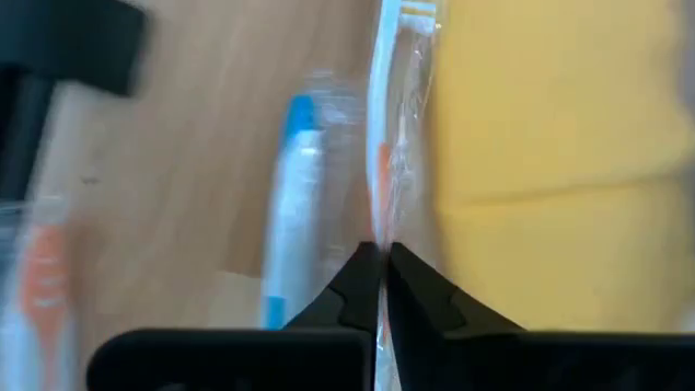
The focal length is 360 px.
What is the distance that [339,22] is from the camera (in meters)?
0.110

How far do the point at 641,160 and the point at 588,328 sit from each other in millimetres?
64

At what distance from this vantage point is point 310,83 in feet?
0.359

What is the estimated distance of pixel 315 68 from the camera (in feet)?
0.359

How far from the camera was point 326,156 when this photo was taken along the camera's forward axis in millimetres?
110

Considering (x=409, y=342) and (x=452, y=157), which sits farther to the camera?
(x=452, y=157)

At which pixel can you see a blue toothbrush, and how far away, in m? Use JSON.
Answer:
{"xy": [288, 206], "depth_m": 0.105}

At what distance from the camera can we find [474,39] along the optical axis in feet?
0.372

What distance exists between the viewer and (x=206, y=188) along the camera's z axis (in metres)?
0.106

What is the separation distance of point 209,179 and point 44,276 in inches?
2.03

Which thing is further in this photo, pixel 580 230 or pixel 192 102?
pixel 580 230

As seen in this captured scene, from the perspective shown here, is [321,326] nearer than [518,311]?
Yes

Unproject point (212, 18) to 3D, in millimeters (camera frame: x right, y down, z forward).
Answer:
(-39, -51, 103)

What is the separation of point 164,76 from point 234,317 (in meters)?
0.075

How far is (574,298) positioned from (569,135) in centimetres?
5.9

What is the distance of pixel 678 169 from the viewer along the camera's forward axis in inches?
5.22

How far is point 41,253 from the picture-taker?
0.320 feet

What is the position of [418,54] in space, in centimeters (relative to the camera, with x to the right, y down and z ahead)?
(2.2, -4.5, 11.2)
